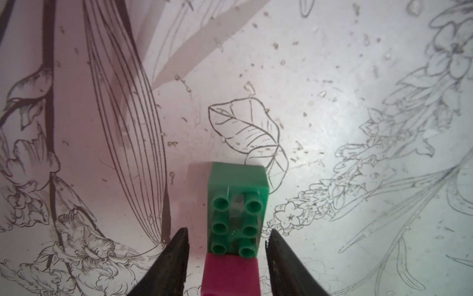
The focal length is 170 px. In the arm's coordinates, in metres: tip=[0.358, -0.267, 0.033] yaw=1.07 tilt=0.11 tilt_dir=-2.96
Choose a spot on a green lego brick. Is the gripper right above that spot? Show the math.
Green lego brick: at (238, 205)
Going straight down, the gripper lands at: (231, 210)
Offset right in the picture ~ 0.005 m
Offset up in the picture ~ 0.023 m
Picture right, in the arm's axes = (cos(yaw), sin(yaw)) = (cos(1.07), sin(1.07)) = (0.480, 0.877)
Picture up, in the arm's axes = (-sin(yaw), cos(yaw)) = (-0.877, 0.480)
Move = offset right * picture right + offset up * picture up = 0.005 * (0.480, 0.877) + 0.023 * (-0.877, 0.480) = (-0.018, 0.015) m
Goal = tip + move = (0.358, -0.267) + (-0.018, 0.015) = (0.340, -0.252) m
Distance to move = sqrt((-0.018)**2 + 0.015**2) = 0.023 m
Lined up (within 0.02 m)? 0.023 >= 0.02, so no
